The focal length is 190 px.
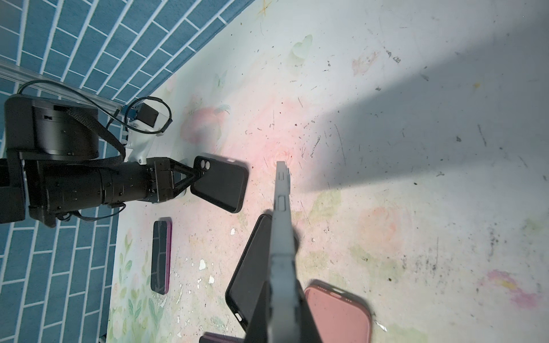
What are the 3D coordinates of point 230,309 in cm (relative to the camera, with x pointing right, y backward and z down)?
(-7.5, -29.6, 18.6)

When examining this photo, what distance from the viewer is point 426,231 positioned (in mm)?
179

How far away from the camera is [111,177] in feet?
0.81

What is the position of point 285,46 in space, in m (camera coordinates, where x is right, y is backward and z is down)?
(0.010, -0.308, -0.199)

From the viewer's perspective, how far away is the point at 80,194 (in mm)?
224

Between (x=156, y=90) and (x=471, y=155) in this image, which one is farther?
(x=156, y=90)

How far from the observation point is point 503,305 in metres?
0.15

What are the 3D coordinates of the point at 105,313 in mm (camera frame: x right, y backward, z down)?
(-569, -632, 411)

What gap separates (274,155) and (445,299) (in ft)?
0.77

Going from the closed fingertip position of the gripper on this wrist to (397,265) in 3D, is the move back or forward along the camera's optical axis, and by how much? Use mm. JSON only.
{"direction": "forward", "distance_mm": 94}

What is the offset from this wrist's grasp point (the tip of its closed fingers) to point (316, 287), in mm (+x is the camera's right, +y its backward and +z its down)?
(45, -133, 68)

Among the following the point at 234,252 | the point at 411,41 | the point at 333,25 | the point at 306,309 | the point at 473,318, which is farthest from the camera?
the point at 234,252

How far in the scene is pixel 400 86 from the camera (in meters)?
0.21

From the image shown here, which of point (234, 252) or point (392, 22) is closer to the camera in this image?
point (392, 22)

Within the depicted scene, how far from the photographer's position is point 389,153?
20.5cm

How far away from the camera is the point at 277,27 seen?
323 millimetres

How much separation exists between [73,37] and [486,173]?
79.8 cm

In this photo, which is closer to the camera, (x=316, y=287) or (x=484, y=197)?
(x=484, y=197)

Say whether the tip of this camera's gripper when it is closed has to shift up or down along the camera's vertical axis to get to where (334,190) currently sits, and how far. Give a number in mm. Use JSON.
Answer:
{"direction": "up", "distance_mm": 38}

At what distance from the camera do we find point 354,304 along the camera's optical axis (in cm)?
20.2

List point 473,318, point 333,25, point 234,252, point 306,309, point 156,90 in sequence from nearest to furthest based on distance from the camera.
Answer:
point 306,309
point 473,318
point 333,25
point 234,252
point 156,90

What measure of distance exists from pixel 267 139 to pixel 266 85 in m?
0.09

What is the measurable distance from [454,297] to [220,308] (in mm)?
311

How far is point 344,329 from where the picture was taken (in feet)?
0.68

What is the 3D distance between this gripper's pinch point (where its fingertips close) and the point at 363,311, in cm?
15.2

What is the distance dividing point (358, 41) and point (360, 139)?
0.384ft
